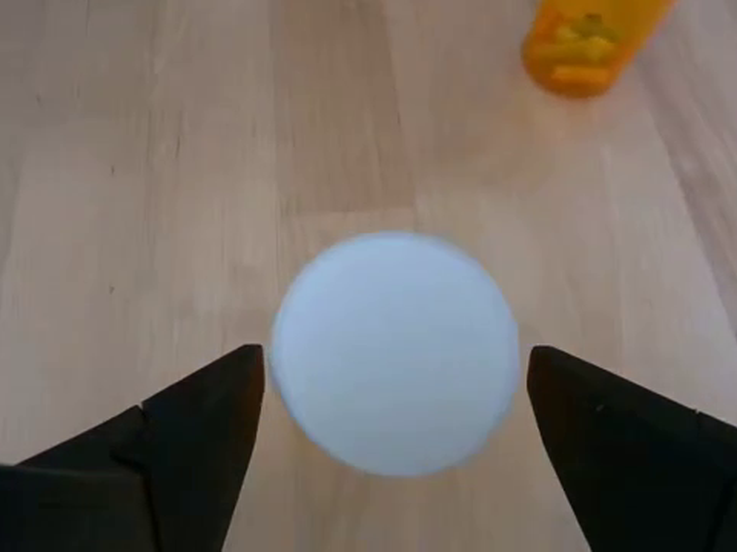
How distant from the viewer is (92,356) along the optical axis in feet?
0.492

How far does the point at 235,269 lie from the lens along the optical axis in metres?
0.163

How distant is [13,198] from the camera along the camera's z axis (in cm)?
16.7

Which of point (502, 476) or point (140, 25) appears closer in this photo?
point (502, 476)

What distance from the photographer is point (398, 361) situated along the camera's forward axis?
92 millimetres

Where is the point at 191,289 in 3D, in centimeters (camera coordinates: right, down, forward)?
(-5.8, 0.4, 16.0)

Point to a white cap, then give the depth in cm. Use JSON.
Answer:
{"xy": [395, 353], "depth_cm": 9.3}

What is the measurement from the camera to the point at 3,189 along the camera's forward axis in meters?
0.169

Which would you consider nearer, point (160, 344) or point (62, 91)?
point (160, 344)

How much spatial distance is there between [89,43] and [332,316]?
0.177 meters

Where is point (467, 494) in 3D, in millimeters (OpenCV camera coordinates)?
(28, 63, 143)

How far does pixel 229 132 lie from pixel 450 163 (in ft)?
0.269

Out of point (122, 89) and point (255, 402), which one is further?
point (122, 89)

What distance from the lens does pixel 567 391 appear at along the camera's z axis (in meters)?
0.091

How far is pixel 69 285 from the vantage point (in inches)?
6.20

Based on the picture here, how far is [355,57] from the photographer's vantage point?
19.7cm

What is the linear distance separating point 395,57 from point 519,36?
0.052 meters

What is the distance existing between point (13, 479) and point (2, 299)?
150mm
